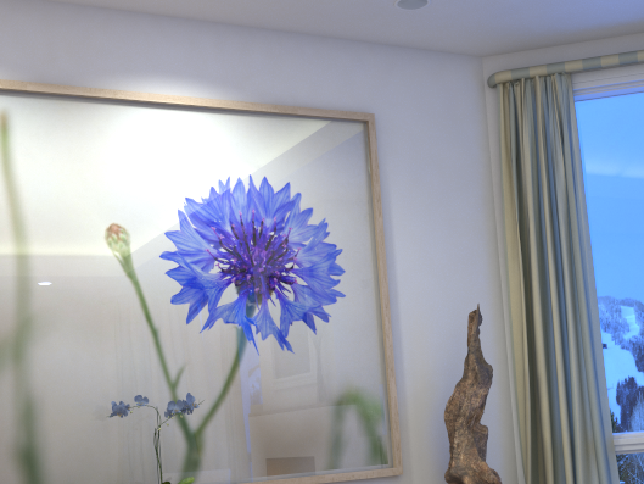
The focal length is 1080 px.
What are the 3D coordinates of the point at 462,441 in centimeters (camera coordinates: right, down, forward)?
(54, 78, 415)

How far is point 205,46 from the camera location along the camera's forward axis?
167 inches

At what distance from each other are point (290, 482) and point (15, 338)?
3.60ft

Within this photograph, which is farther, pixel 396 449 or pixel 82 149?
pixel 396 449

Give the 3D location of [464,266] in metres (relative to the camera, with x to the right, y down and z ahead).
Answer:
(0.60, 0.10, 4.55)

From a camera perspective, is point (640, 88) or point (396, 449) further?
point (640, 88)

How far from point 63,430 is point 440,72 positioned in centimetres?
216

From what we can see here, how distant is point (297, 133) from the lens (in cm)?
432

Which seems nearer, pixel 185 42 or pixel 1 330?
pixel 1 330

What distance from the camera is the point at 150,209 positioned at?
4.01 metres

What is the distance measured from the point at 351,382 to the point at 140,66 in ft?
4.60

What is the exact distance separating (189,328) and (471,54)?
5.80 ft

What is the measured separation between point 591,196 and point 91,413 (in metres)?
2.27

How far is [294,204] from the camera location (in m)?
4.25

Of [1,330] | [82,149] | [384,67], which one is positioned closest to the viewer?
[1,330]

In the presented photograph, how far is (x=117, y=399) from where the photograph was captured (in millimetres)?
3818

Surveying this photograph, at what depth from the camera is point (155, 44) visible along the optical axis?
4151mm

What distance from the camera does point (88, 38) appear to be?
4.05 metres

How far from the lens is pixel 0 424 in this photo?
3.64 metres

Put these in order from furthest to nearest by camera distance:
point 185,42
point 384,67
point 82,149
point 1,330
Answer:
point 384,67, point 185,42, point 82,149, point 1,330

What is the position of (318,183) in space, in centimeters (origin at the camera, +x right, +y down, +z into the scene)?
(-1, -23, 431)

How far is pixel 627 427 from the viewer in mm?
4422

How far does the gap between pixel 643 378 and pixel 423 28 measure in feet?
5.60
